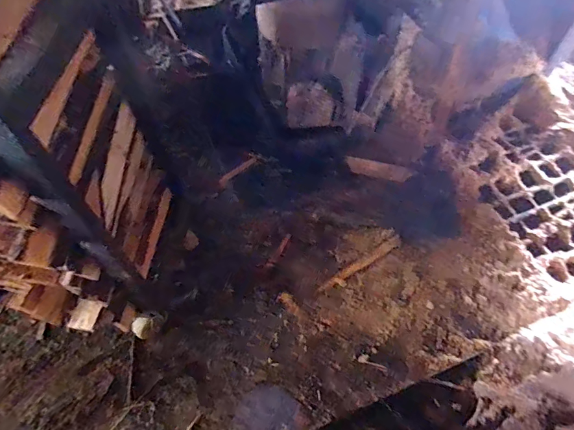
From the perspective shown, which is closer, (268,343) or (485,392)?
(485,392)

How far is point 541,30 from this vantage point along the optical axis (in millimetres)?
1520

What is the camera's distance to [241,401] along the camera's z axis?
1167 millimetres

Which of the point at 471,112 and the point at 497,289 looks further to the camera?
the point at 471,112

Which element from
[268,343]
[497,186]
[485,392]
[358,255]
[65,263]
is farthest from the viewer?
[497,186]

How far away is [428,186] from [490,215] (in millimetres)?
296

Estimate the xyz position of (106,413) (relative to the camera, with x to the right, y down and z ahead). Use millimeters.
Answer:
(-520, 578, 1156)

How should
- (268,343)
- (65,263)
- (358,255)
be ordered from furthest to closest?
(358,255)
(268,343)
(65,263)

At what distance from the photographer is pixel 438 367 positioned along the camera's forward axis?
119.4 centimetres

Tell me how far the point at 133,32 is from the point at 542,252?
77.34 inches

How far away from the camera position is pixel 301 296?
1319 mm

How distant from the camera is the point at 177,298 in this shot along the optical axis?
1292mm

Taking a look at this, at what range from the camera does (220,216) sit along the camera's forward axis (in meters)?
1.465

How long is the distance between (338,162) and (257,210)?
377 mm

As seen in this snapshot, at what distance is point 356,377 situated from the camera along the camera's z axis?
1203mm

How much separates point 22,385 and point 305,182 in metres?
1.125

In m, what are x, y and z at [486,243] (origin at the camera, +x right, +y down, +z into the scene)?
(0.770, 0.109, 1.426)

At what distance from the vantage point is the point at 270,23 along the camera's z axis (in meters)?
1.214

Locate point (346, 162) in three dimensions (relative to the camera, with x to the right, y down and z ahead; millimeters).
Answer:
(240, -211, 1514)

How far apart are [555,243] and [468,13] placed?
98.2 cm

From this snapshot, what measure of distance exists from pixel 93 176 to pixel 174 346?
63.6 cm

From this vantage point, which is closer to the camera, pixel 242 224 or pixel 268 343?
pixel 268 343

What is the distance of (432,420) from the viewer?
110.8 cm
